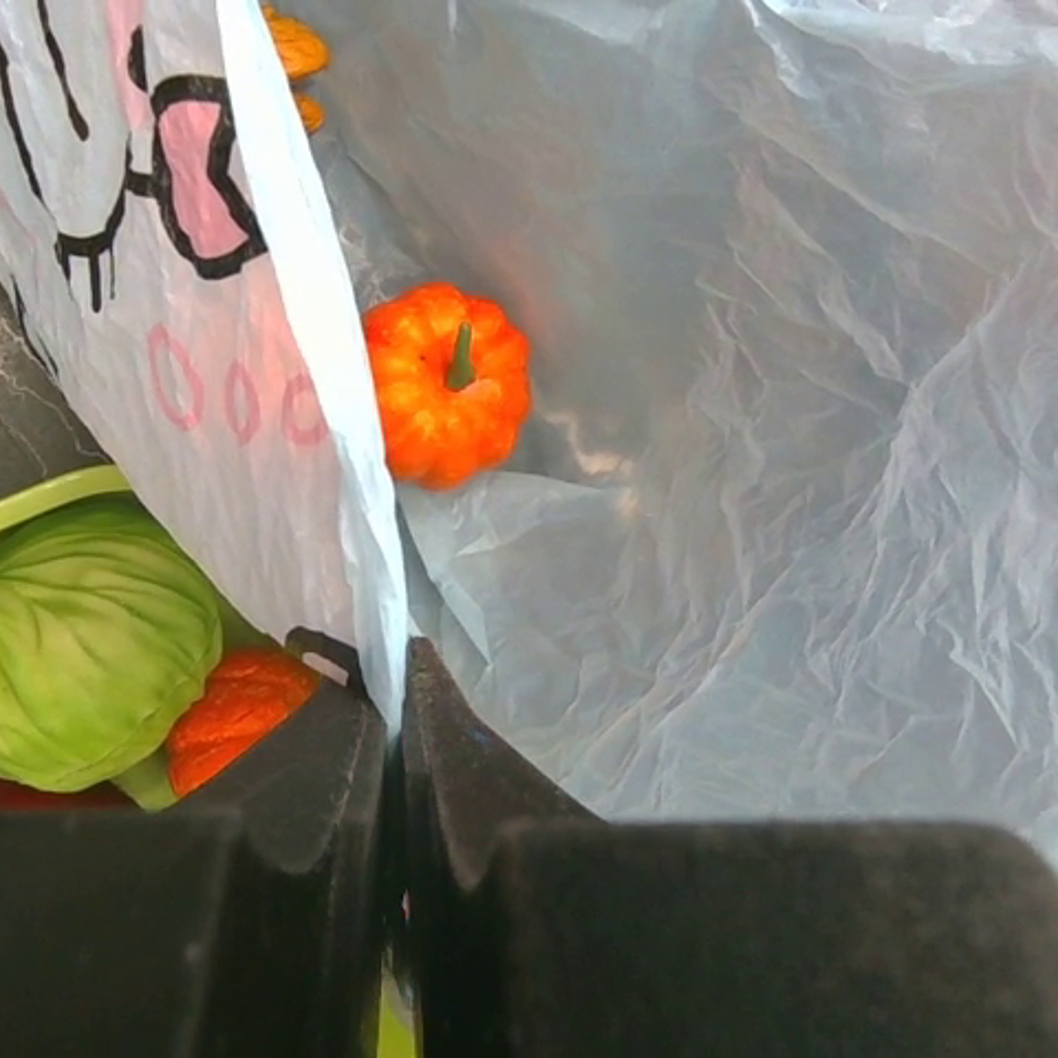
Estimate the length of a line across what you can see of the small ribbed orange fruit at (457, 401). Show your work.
True size ≈ 7.7 cm
Edge pixels: (437, 284), (471, 477)
Size in the image = √((471 − 437)² + (477 − 284)²) = 196 px
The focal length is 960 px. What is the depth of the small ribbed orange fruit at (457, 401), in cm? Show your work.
Depth = focal length × true size / size in the image = 960 × 7.7 / 196 = 37.7 cm
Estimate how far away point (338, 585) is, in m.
0.123
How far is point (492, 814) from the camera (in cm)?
7.9
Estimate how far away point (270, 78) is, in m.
0.105
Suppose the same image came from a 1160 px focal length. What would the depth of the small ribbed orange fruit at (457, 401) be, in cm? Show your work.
Depth = focal length × true size / size in the image = 1160 × 7.7 / 196 = 45.6 cm
